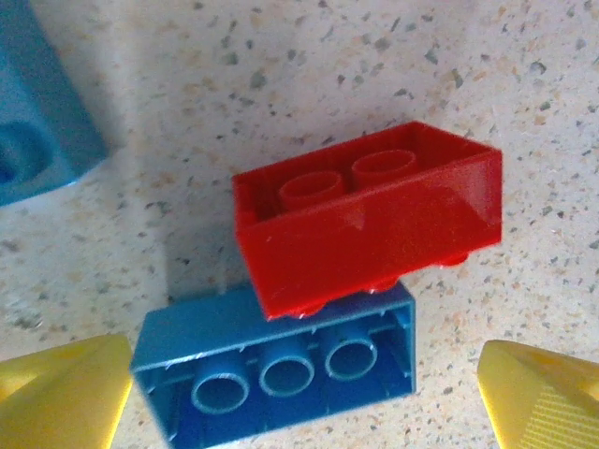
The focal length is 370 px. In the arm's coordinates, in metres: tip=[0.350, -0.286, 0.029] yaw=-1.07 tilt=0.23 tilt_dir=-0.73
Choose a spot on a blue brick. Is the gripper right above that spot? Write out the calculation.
Blue brick: at (281, 374)
Where the gripper would land: (304, 357)
Offset right in the picture ≈ -0.007 m
Offset up in the picture ≈ -0.001 m
Picture right, in the arm's axes = (cos(yaw), sin(yaw)) = (cos(-1.07), sin(-1.07)) = (0.480, -0.877)
Picture up, in the arm's axes = (-sin(yaw), cos(yaw)) = (0.877, 0.480)
Move = offset right × picture right + offset up × picture up = -0.007 × (0.480, -0.877) + (-0.001) × (0.877, 0.480) = (-0.004, 0.006) m
New position = tip + move = (0.350, -0.286) + (-0.004, 0.006) = (0.346, -0.280) m
Distance to move = √((-0.004)² + 0.006²) = 0.007 m
Lined up (within 0.02 m)? 0.007 < 0.02, so yes
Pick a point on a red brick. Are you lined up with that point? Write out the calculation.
Red brick: at (374, 224)
Where the gripper would land: (304, 357)
Offset right in the picture ≈ 0.009 m
Offset up in the picture ≈ 0.043 m
Picture right, in the arm's axes = (cos(yaw), sin(yaw)) = (cos(-1.07), sin(-1.07)) = (0.480, -0.877)
Picture up, in the arm's axes = (-sin(yaw), cos(yaw)) = (0.877, 0.480)
Move = offset right × picture right + offset up × picture up = 0.009 × (0.480, -0.877) + 0.043 × (0.877, 0.480) = (0.042, 0.013) m
New position = tip + move = (0.350, -0.286) + (0.042, 0.013) = (0.392, -0.273) m
Distance to move = √(0.042² + 0.013²) = 0.044 m
Lined up (within 0.02 m)? 0.044 ≥ 0.02, so no
